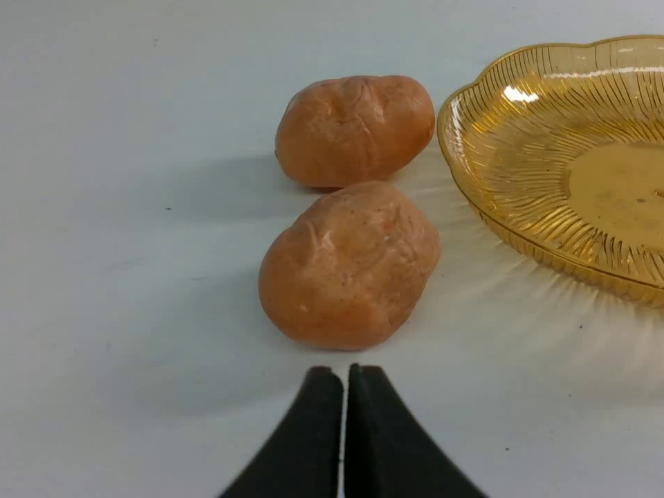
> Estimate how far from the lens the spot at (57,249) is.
Looking through the camera, the spot at (57,249) is about 348 mm away.
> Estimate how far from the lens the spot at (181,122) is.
Looking through the camera, the spot at (181,122) is about 447 mm away.
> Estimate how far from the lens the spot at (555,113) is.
Looking through the camera, the spot at (555,113) is about 395 mm away.
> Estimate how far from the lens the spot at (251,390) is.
Looking through the camera, the spot at (251,390) is about 269 mm away.
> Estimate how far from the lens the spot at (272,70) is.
Looking through the camera, the spot at (272,70) is about 505 mm away.
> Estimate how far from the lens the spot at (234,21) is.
Looking through the camera, the spot at (234,21) is about 586 mm away.
